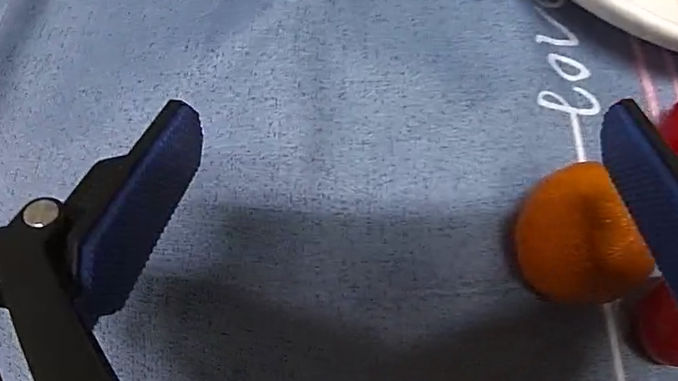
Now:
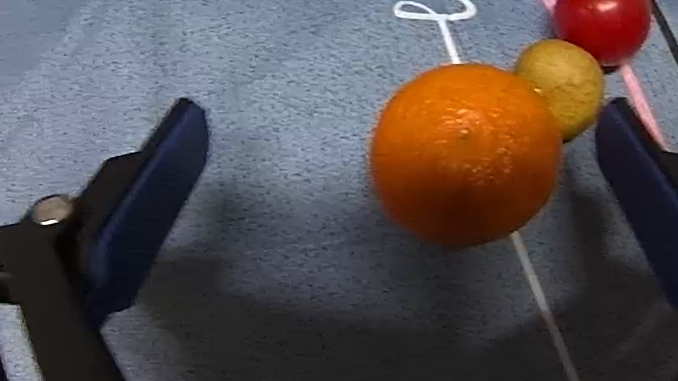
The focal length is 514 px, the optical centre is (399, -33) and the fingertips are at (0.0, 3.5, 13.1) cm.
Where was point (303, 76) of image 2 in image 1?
[455, 144]
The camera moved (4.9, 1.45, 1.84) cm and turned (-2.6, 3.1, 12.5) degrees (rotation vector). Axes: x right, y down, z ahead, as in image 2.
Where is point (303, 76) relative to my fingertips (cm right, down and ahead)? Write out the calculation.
In image 1: (455, 144)
Lens distortion: small
Without the rotation = (455, 144) rotated by (2.6, -3.1, -12.5) degrees = (460, 105)
Parallax in x = 460 - 303 = 157 px
Pixels from centre = 460 - 399 = 61 px
Depth = (focal length · move right - pixels from centre · move ahead) / parallax = (514 · 4.9 - 61 · 1.84) / 157 = (2518.6 - 112.24) / 157 = 2406.36 / 157 = 15.3 cm
Right of the camera ≈ -3.0 cm
Down from the camera ≈ 3.4 cm
From the fingertips = (right, down, depth) - fingertips = (-3.0, 3.4, 15.3) - (0.0, 3.5, 13.1) = (-3.0, -0.1, 2.2) cm
Would closing now pinch that exact spot? no
